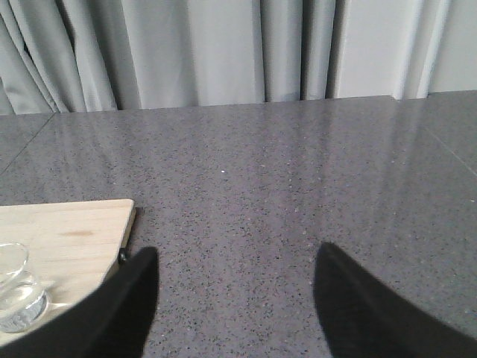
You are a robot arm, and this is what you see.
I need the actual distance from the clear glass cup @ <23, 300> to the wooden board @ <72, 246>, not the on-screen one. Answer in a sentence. A straight line from the clear glass cup @ <23, 300> to the wooden board @ <72, 246> would be 92 mm long.
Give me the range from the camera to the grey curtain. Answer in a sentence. The grey curtain lies at roughly 673 mm from the camera.
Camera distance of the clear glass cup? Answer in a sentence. The range from the camera to the clear glass cup is 299 mm.
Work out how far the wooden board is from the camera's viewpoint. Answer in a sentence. The z-distance from the camera to the wooden board is 388 mm.
